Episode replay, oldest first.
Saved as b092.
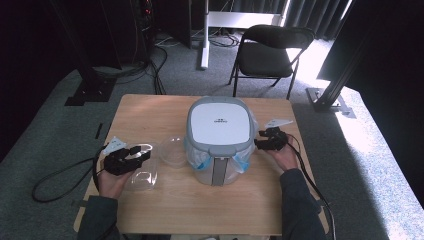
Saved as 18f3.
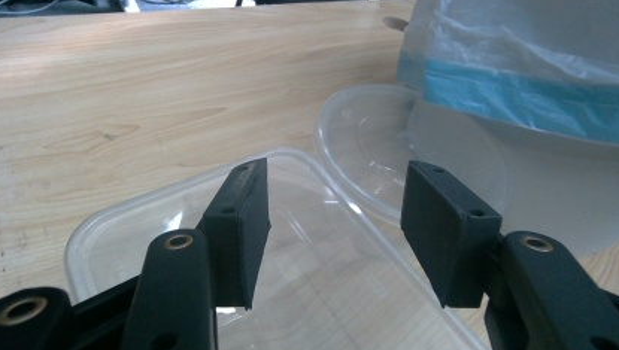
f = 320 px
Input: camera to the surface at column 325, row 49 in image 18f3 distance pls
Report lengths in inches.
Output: about 15.3 in
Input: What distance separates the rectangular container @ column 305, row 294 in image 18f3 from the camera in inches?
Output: about 7.5 in
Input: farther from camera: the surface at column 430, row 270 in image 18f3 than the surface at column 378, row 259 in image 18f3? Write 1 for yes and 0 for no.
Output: 0
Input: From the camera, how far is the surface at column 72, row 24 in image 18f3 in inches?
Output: about 13.0 in
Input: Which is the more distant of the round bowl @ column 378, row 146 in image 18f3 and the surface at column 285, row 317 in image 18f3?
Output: the round bowl @ column 378, row 146 in image 18f3
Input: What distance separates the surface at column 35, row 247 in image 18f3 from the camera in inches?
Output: about 7.0 in
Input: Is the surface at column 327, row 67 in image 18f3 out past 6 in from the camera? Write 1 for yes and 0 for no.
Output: 1
